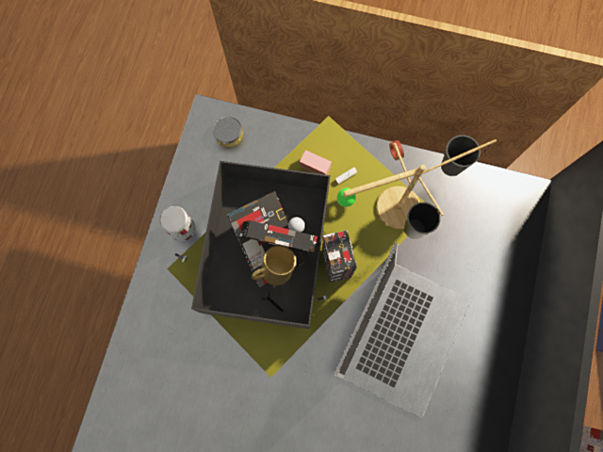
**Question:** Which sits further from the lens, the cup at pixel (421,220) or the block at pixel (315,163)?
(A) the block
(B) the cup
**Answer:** A

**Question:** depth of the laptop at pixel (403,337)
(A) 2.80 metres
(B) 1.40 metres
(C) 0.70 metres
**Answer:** B

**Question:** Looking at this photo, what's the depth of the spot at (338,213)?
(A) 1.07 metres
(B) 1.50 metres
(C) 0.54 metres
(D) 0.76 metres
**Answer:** B

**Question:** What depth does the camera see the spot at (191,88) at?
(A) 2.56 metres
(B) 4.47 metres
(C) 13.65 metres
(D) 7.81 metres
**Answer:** A

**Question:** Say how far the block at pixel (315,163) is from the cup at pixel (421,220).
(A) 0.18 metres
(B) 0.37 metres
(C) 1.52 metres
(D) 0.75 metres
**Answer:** B

